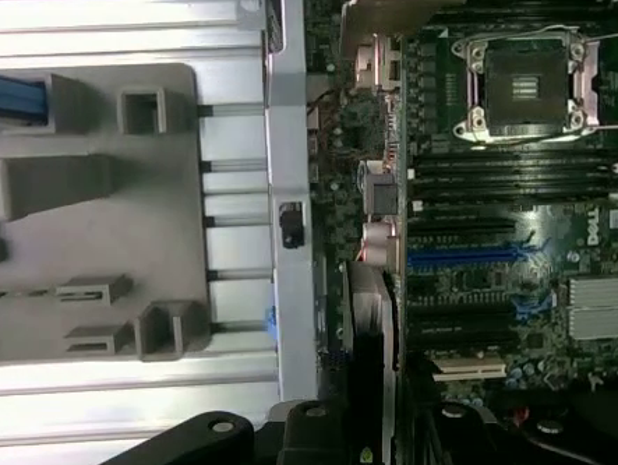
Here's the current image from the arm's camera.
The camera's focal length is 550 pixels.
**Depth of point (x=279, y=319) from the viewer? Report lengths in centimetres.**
24.1 centimetres

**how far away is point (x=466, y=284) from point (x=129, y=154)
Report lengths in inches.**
10.2 inches

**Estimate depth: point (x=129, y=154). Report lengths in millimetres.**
398 millimetres

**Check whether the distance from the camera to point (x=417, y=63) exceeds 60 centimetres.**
nope

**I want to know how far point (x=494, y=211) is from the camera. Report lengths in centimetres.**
37.8 centimetres

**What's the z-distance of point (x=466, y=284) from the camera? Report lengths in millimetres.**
389 millimetres

